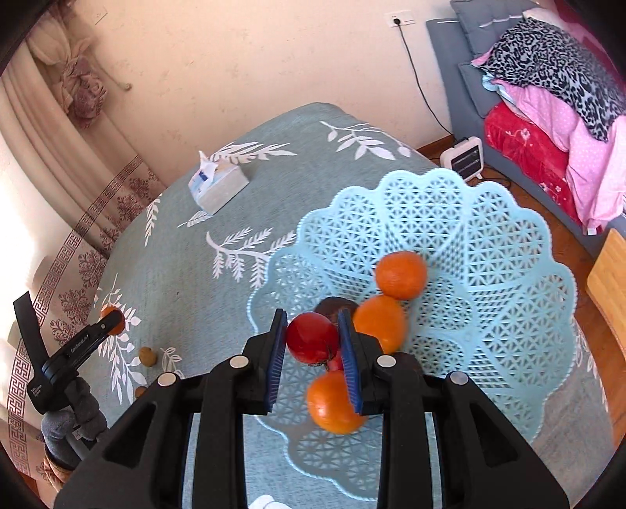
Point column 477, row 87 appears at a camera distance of 78.5 centimetres.
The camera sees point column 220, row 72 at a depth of 79.6 centimetres.
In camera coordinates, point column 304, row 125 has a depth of 44.7 centimetres.
